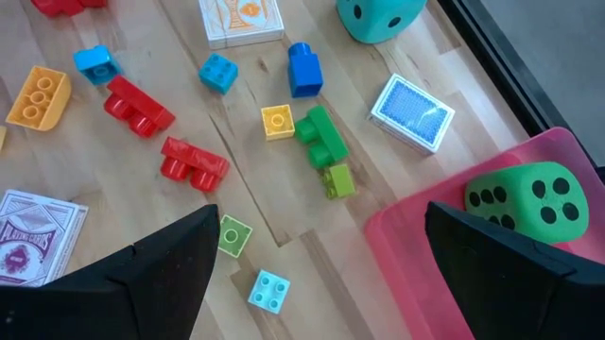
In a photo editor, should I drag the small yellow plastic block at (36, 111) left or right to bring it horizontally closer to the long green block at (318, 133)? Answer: right
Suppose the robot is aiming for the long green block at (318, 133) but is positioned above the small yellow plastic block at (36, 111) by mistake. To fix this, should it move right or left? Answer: right
